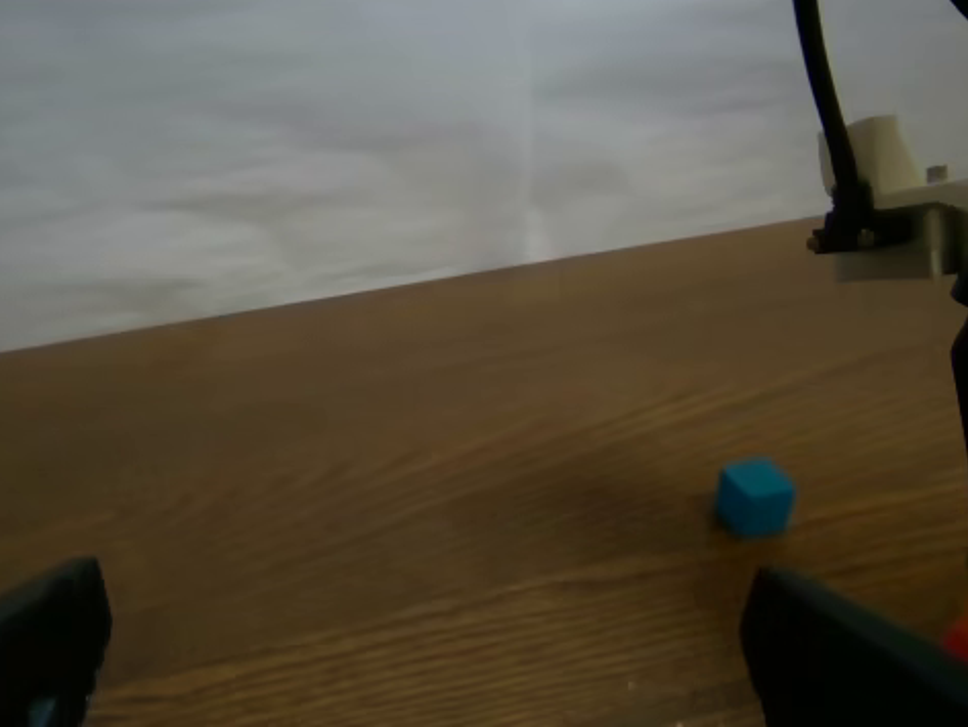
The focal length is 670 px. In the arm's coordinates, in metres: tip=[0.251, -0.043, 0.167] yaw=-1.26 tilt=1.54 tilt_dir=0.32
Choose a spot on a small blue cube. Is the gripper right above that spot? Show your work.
Small blue cube: pixel (756, 490)
Where the gripper would land: below the picture
Error right in the picture ≈ 0.143 m
Error up in the picture ≈ 0.200 m
Picture right, in the arm's axes = (cos(yaw), sin(yaw)) = (cos(-1.26), sin(-1.26)) = (0.306, -0.952)
Picture up, in the arm's axes = (-sin(yaw), cos(yaw)) = (0.952, 0.306)
Move = error right · picture right + error up · picture up = 0.143 · (0.306, -0.952) + 0.200 · (0.952, 0.306) = (0.234, -0.075) m
Target = tip + move = (0.251, -0.043) + (0.234, -0.075) = (0.485, -0.118) m
Distance to move = √(0.234² + (-0.075)²) = 0.246 m
Lined up (within 0.02 m)? 0.246 ≥ 0.02, so no
